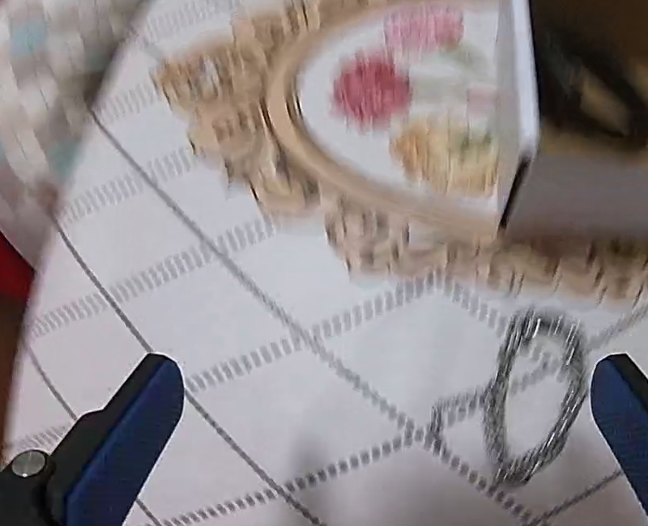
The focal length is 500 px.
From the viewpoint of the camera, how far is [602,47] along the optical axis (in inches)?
8.48

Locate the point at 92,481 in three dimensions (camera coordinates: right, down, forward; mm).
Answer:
(-40, 37, 72)

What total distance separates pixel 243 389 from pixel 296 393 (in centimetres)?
2.3

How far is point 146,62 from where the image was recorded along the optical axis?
27.8cm

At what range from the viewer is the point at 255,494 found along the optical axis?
0.190m

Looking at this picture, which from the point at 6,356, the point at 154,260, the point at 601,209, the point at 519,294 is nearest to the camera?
the point at 601,209

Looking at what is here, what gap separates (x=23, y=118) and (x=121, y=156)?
3.96 inches

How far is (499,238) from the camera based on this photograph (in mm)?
206

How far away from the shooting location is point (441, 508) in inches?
6.92

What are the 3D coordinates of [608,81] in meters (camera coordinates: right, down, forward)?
(0.142, -0.090, 0.207)

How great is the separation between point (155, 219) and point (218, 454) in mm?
117

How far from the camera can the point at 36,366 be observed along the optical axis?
0.741 ft

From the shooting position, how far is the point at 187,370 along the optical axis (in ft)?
0.696

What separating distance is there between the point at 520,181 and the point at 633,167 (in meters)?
0.041

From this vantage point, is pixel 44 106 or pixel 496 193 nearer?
pixel 496 193

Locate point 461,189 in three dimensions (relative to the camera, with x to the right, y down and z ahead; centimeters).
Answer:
(6.2, -3.3, 21.6)

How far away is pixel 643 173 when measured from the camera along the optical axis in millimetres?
139

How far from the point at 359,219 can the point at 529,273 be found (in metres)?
0.078

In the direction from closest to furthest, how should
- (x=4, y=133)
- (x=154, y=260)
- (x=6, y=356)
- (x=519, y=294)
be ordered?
(x=519, y=294)
(x=154, y=260)
(x=4, y=133)
(x=6, y=356)

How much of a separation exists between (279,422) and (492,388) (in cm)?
8.8

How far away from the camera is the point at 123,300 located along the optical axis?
0.750ft

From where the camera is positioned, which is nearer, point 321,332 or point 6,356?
point 321,332

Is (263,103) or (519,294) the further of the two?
(263,103)
